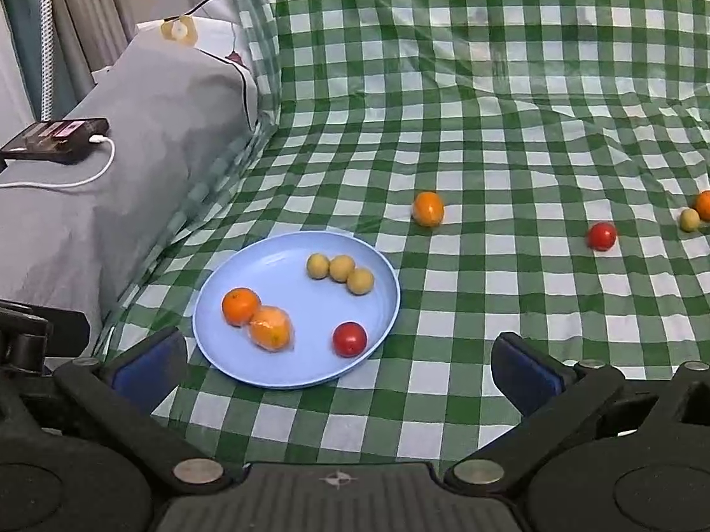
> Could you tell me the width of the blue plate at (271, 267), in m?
About 0.198 meters across.
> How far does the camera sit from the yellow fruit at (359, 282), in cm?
The yellow fruit at (359, 282) sits about 45.7 centimeters away.
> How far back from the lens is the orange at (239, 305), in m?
That's 0.440 meters.
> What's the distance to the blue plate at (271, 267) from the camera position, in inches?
It's 20.0 inches away.
